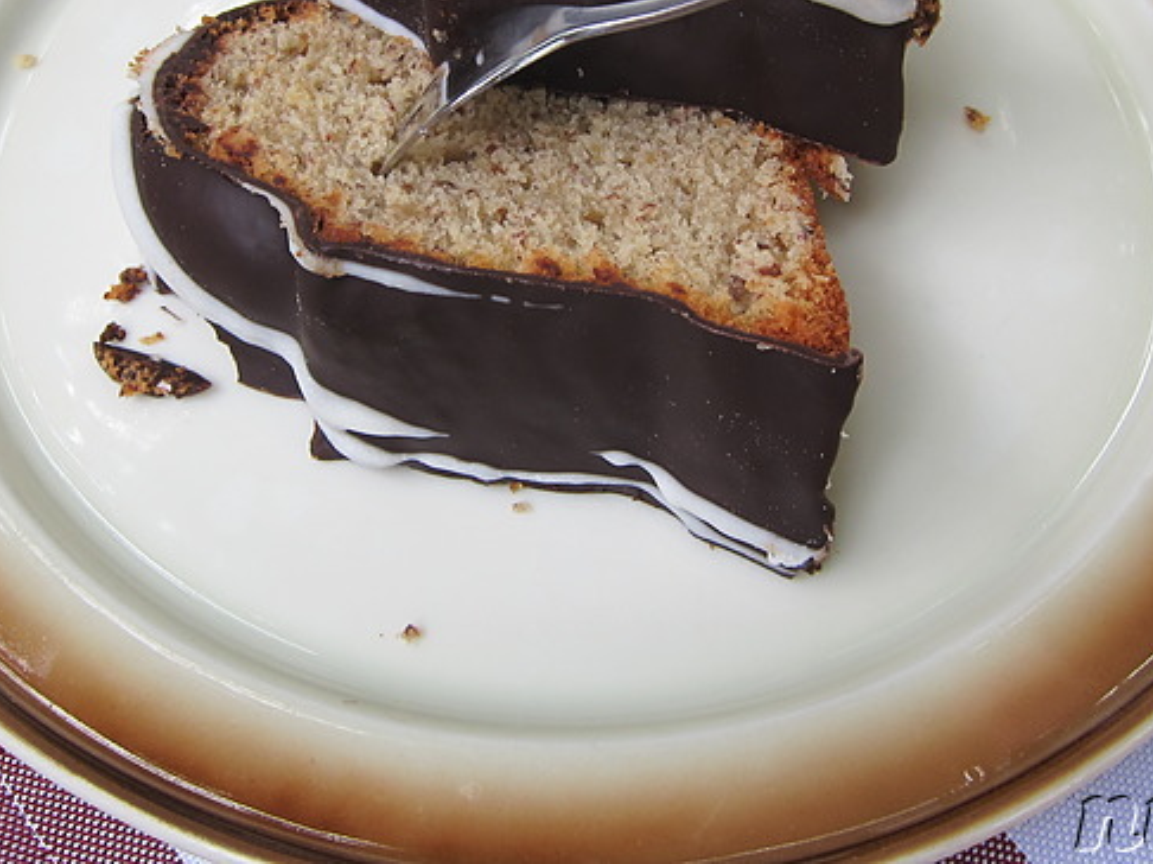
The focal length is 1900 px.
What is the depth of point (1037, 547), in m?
0.25
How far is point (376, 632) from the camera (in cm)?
25.3
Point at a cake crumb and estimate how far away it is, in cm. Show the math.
Position in the image: (143, 369)
Opposite edges: (96, 347), (198, 392)
Apparent span = sqrt((198 - 96)**2 + (392 - 347)**2) = 111 px
Physical span ~ 1.6 cm
Depth = focal length * physical span / apparent span = 1900 * 1.6 / 111 = 27.4 cm
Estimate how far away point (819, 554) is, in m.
0.25
